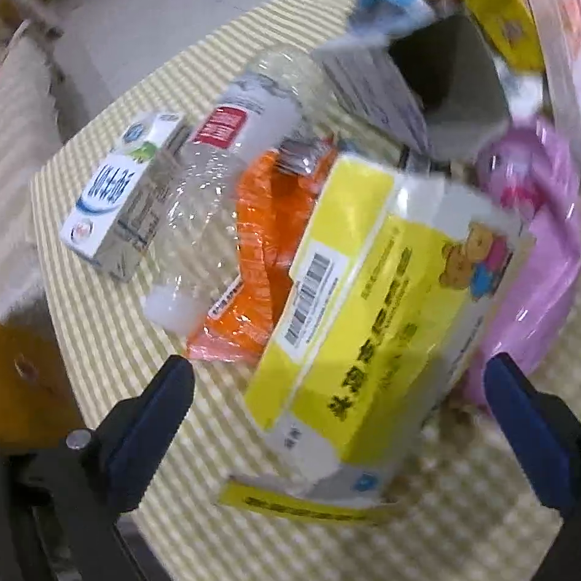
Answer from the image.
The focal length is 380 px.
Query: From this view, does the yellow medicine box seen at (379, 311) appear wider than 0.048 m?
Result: Yes.
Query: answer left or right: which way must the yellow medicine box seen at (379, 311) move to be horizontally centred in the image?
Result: Left.
